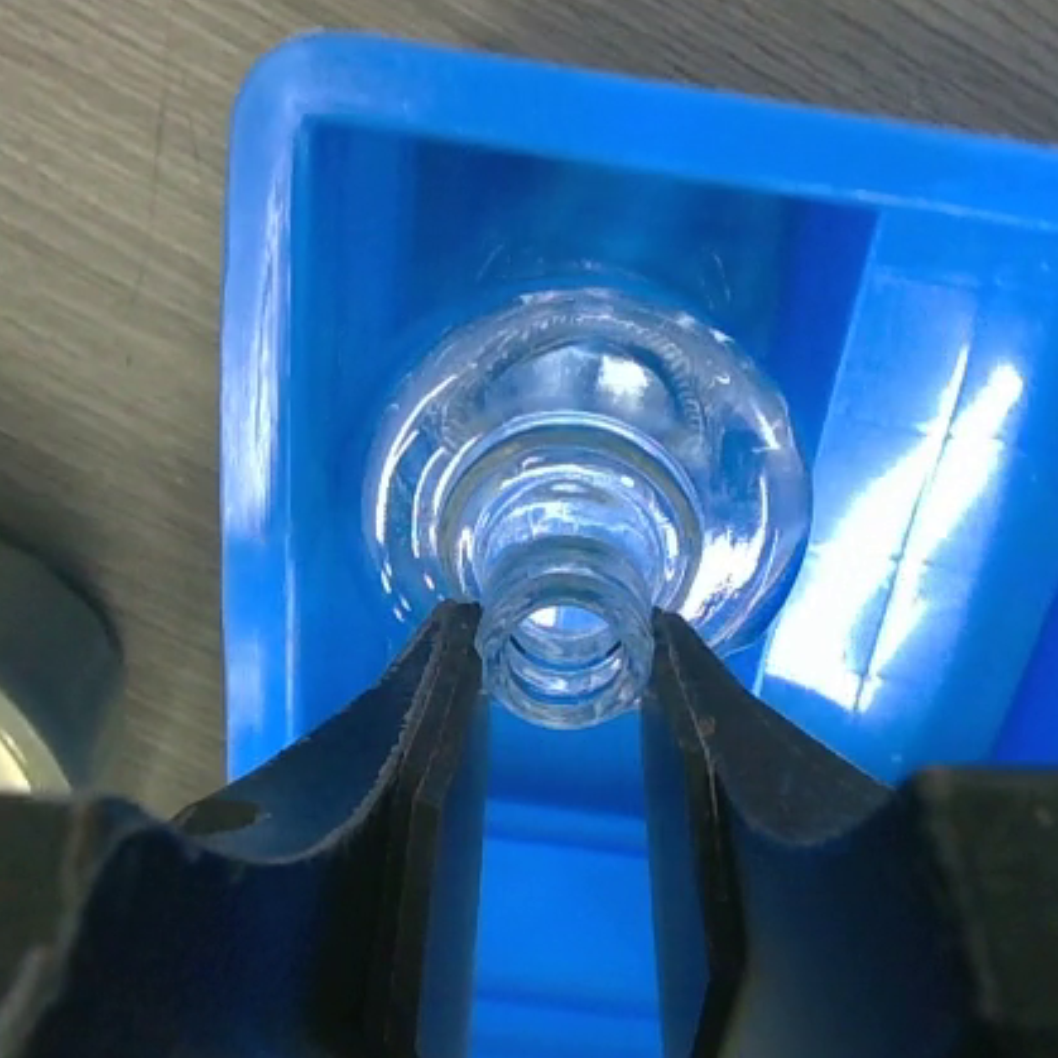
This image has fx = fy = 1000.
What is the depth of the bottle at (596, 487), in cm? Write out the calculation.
True span ~ 6.9 cm
Opposite edges: (394, 607), (770, 386)
Span in pixels = sqrt((770 - 394)**2 + (607 - 386)**2) = 436 px
Depth = focal length * true span / span in pixels = 1000 * 6.9 / 436 = 15.8 cm
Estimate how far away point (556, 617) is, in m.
0.132
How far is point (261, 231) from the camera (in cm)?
13.0
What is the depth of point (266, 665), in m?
0.158
